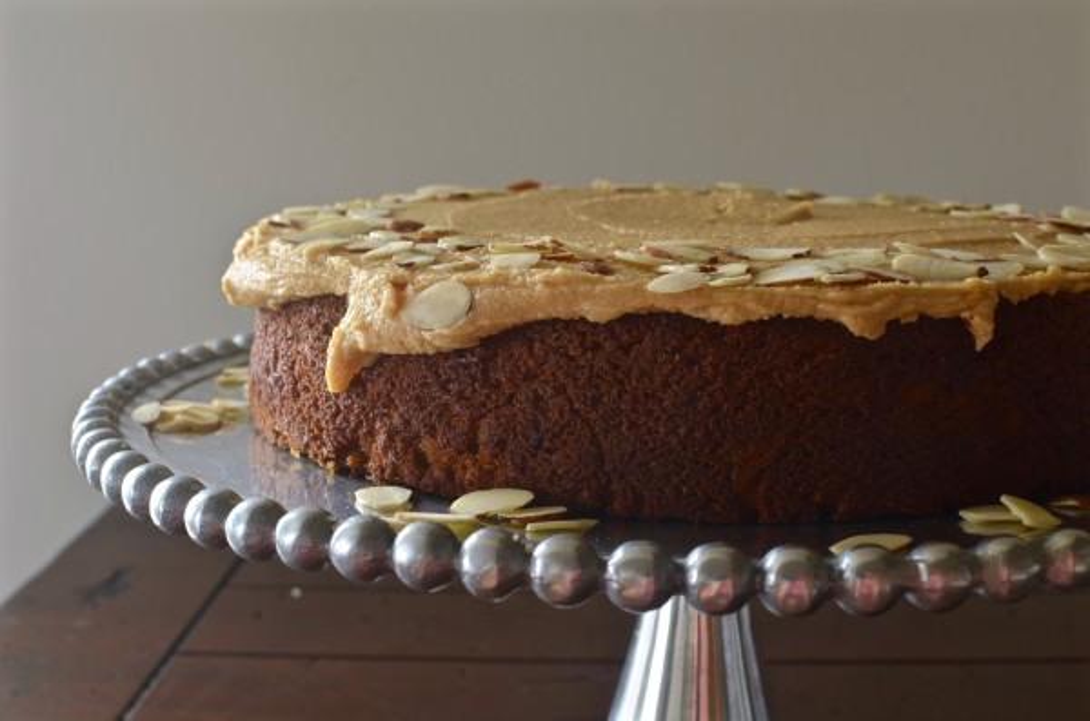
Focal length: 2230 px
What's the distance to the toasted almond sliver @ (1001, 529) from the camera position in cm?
approximately 47.7 cm
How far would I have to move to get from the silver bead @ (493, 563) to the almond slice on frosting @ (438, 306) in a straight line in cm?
approximately 7.0 cm
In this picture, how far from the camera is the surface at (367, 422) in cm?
approximately 51.1 cm
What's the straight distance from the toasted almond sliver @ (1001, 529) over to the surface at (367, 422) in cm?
approximately 14.4 cm
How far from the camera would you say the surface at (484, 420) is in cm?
approximately 49.4 cm
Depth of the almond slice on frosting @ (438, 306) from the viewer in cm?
approximately 48.5 cm
